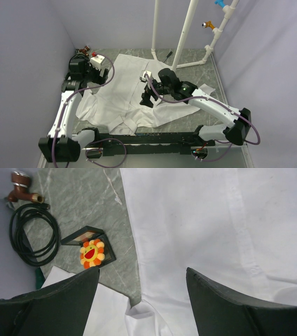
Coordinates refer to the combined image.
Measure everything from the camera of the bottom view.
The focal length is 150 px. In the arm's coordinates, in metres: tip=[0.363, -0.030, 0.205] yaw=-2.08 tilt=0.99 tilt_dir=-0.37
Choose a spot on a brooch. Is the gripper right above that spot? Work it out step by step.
Brooch: at (91, 253)
Spot straight below the gripper: (163, 267)
Offset right in the picture: about -0.156 m
Offset up in the picture: about 0.030 m
Picture right, in the arm's axes = (cos(yaw), sin(yaw)) = (cos(-2.08), sin(-2.08)) = (-0.487, -0.873)
Picture up, in the arm's axes = (-sin(yaw), cos(yaw)) = (0.873, -0.487)
Move = offset right * picture right + offset up * picture up = -0.156 * (-0.487, -0.873) + 0.030 * (0.873, -0.487) = (0.102, 0.122) m
New position = tip + move = (0.363, -0.030) + (0.102, 0.122) = (0.465, 0.092) m
Distance to move = sqrt(0.102^2 + 0.122^2) = 0.159 m
Lined up (within 0.02 m)? 0.159 >= 0.02, so no
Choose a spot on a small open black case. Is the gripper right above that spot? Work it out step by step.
Small open black case: at (75, 238)
Spot straight below the gripper: (163, 267)
Offset right in the picture: about -0.171 m
Offset up in the picture: about 0.059 m
Picture right, in the arm's axes = (cos(yaw), sin(yaw)) = (cos(-2.08), sin(-2.08)) = (-0.487, -0.873)
Picture up, in the arm's axes = (-sin(yaw), cos(yaw)) = (0.873, -0.487)
Move = offset right * picture right + offset up * picture up = -0.171 * (-0.487, -0.873) + 0.059 * (0.873, -0.487) = (0.135, 0.121) m
New position = tip + move = (0.363, -0.030) + (0.135, 0.121) = (0.498, 0.091) m
Distance to move = sqrt(0.135^2 + 0.121^2) = 0.181 m
Lined up (within 0.02 m)? 0.181 >= 0.02, so no
